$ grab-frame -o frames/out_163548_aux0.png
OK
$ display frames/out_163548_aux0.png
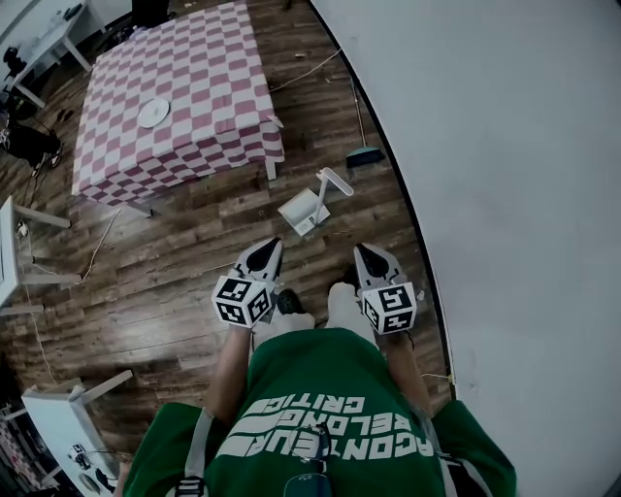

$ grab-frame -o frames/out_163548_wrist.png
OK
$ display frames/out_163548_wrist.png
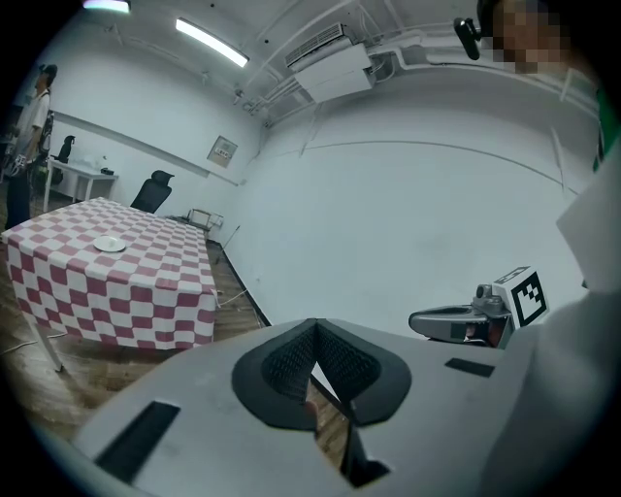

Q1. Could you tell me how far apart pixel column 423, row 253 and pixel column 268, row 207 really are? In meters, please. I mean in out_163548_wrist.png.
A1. 1.85 m

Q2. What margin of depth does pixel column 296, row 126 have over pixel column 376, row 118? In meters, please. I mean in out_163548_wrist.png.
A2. 0.95 m

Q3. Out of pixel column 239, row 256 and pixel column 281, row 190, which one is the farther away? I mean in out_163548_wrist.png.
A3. pixel column 239, row 256

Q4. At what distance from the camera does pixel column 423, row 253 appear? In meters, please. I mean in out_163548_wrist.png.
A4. 0.77 m

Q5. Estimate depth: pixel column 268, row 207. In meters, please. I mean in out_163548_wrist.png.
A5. 1.94 m

